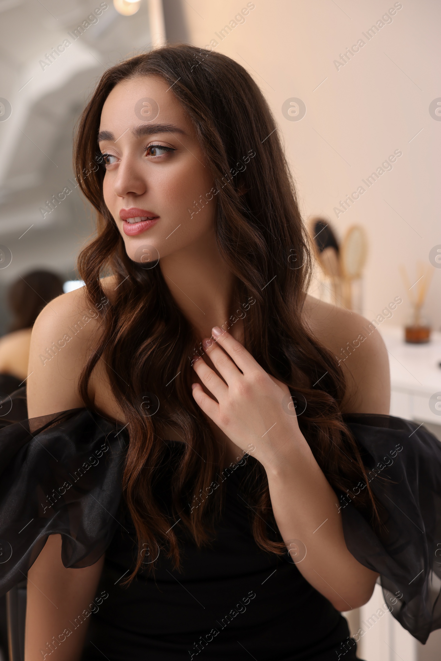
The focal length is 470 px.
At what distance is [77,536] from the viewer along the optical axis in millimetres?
646

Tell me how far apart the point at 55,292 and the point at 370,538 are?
132 centimetres

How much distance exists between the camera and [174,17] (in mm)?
1815

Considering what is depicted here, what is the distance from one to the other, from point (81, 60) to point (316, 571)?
5.95ft

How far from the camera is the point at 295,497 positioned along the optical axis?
2.21ft

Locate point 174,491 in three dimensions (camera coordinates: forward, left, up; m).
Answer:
(0.73, 0.07, -0.25)

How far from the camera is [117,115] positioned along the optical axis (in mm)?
673

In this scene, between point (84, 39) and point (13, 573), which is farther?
point (84, 39)

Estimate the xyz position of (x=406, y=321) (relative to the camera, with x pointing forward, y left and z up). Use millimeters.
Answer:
(1659, -658, 32)

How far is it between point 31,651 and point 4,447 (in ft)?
1.04

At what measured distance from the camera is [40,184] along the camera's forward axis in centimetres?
179

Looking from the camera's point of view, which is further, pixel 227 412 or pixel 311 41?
pixel 311 41

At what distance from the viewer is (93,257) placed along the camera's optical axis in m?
0.81

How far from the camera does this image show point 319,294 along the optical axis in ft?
4.91

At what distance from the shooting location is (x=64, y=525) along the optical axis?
643mm

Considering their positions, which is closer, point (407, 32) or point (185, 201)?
point (185, 201)

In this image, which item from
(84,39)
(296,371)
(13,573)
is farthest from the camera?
(84,39)

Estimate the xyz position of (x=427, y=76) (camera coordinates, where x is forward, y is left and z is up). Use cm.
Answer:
(145, -64, 78)

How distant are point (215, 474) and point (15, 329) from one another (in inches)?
49.5

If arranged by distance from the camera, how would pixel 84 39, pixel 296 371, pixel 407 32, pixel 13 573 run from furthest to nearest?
pixel 84 39 > pixel 407 32 > pixel 296 371 > pixel 13 573

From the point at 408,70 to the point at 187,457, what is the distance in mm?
1416

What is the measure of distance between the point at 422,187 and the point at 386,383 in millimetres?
975

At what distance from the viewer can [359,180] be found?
5.51ft
